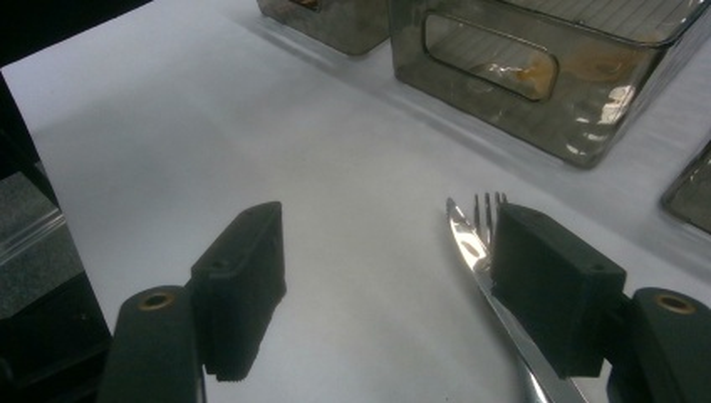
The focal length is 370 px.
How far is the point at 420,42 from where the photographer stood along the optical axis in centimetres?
22.8

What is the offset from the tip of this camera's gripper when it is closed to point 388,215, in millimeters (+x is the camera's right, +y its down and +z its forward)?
(10, 2, 93)

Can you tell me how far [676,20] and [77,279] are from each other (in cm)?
56.5

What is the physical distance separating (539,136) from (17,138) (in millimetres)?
1343

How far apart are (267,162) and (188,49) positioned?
186 mm

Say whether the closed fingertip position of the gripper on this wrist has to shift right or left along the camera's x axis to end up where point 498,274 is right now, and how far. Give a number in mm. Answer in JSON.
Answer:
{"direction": "right", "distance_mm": 29}

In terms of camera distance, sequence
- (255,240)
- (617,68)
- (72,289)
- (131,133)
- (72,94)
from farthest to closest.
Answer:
(72,289) > (72,94) > (131,133) > (617,68) > (255,240)

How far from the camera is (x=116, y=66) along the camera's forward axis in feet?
1.142

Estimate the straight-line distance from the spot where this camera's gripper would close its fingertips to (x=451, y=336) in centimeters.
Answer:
8.2

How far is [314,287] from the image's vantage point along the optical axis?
187 millimetres

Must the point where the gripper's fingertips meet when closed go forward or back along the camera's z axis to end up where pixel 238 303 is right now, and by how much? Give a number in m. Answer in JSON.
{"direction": "back", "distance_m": 0.046}

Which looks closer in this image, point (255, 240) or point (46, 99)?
point (255, 240)

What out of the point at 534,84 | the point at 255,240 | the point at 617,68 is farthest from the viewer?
the point at 534,84

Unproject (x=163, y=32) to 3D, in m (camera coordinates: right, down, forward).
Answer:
(-0.197, -0.173, 0.373)

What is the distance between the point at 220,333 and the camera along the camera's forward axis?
6.7cm

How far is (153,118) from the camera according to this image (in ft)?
0.959

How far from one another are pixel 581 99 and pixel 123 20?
1.505 ft

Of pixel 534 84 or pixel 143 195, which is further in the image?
pixel 143 195

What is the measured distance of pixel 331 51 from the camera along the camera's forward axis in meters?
0.309

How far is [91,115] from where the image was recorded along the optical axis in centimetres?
30.8

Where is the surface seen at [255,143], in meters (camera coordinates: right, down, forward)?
(-0.070, -0.041, 0.257)

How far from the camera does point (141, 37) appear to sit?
374mm

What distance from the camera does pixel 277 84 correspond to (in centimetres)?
29.4

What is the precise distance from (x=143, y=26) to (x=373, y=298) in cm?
39.4

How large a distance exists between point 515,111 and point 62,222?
4.339ft

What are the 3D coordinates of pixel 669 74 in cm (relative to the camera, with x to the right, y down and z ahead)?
(17.6, -7.1, 20.2)

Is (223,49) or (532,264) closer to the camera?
(532,264)
